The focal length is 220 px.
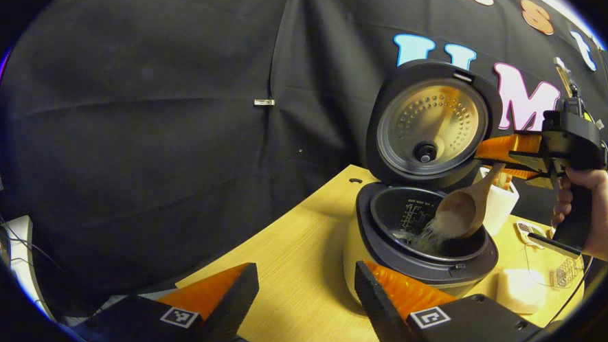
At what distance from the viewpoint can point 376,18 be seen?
67.8 cm

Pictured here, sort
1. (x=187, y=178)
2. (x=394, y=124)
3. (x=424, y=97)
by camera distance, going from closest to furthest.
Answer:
(x=424, y=97) < (x=394, y=124) < (x=187, y=178)

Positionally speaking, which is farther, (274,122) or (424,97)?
(274,122)

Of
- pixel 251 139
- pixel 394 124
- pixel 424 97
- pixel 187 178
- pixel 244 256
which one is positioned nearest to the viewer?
pixel 424 97

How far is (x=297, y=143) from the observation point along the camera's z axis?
101.4 cm

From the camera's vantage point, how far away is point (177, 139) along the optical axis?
2.035 feet

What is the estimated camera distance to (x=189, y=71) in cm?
55.9

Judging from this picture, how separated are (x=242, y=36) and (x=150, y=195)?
0.724m

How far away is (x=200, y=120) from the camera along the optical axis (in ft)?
2.214

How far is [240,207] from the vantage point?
3.309 ft

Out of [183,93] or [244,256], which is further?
[183,93]

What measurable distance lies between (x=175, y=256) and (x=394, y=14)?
4.758 feet

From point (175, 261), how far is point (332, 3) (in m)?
1.445

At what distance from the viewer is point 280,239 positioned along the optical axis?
44.6 centimetres

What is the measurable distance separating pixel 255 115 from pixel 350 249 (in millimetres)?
780

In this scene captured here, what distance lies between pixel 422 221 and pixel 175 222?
2.581 ft

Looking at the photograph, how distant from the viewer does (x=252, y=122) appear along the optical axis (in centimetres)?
90.6

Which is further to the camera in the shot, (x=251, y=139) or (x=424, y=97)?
(x=251, y=139)

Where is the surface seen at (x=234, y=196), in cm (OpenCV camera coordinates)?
(-31.4, 13.3, 95.5)

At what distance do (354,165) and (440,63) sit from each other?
716 mm

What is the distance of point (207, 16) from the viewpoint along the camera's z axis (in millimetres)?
495

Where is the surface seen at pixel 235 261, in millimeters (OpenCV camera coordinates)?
(-124, 188, 356)

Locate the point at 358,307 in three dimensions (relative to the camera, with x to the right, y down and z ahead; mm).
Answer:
(88, 255, 287)
